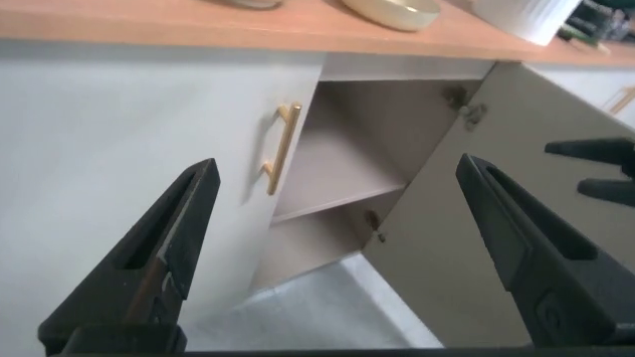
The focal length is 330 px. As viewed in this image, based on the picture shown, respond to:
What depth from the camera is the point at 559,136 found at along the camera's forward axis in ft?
1.80

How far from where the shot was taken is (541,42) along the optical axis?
54.9cm

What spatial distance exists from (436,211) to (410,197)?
0.07m

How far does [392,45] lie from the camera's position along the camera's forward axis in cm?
35.2

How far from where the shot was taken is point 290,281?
99.7cm

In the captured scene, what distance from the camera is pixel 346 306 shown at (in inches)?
39.53

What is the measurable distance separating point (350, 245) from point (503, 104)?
0.60 m

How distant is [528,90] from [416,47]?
0.31 meters

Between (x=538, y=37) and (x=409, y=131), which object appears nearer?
(x=538, y=37)

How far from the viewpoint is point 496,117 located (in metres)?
0.61

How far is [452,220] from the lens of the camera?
766 millimetres

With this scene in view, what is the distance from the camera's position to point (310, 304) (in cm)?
97.2

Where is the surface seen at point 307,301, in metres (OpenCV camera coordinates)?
(-0.029, 0.366, 0.976)

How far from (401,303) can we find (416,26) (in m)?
0.93

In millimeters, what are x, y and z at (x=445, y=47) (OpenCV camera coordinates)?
(153, -156, 393)

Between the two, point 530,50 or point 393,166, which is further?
point 393,166

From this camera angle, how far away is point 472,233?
2.397 feet

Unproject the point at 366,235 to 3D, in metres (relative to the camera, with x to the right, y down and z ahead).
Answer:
(0.146, 0.172, 0.989)

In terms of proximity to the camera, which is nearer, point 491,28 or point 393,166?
point 491,28

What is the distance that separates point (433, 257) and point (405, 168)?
0.24 meters

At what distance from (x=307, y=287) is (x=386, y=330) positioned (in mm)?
270
